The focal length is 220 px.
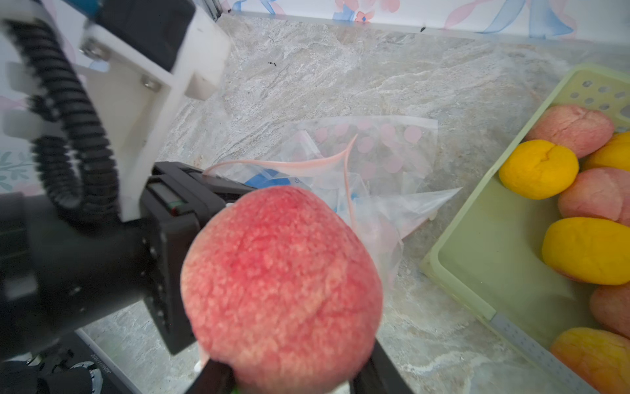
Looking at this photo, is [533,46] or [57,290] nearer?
[57,290]

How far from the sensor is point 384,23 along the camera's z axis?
1.558 feet

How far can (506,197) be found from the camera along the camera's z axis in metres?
0.30

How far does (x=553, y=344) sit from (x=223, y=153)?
1.697 feet

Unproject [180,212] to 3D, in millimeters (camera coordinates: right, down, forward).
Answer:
(-48, 6, 89)

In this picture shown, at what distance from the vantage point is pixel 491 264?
0.912 ft

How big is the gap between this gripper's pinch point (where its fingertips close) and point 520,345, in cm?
21.5

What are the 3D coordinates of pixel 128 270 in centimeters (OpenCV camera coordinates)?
(-7.5, 3.0, 9.6)

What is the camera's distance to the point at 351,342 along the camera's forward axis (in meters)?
0.07

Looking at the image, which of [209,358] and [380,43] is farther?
[380,43]

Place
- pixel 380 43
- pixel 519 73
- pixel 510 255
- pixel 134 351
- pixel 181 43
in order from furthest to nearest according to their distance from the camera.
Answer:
pixel 380 43
pixel 519 73
pixel 134 351
pixel 510 255
pixel 181 43

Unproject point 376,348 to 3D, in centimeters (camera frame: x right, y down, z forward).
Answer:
(2.4, 4.5, 7.1)

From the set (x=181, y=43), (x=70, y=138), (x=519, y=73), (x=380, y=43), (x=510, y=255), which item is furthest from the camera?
(x=380, y=43)

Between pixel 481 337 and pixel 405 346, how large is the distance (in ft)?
0.28

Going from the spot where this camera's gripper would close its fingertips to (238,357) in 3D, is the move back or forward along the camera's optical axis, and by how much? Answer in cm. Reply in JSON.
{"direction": "back", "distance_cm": 3.2}

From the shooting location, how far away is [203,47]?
9.7cm

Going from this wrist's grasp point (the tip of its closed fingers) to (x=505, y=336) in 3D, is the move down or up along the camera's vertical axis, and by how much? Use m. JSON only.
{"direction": "down", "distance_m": 0.064}

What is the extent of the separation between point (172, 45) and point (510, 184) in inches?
14.66

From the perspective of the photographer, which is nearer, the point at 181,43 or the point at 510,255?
the point at 181,43

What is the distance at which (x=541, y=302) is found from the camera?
0.837 ft

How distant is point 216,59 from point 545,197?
377 millimetres

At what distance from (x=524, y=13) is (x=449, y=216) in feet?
1.20

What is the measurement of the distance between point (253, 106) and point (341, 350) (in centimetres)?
46.1

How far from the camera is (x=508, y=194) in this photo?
300 mm

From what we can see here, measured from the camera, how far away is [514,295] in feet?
0.86

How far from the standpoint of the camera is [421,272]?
0.29 m

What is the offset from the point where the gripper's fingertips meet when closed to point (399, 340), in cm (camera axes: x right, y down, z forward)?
(12.1, 11.3, 17.5)
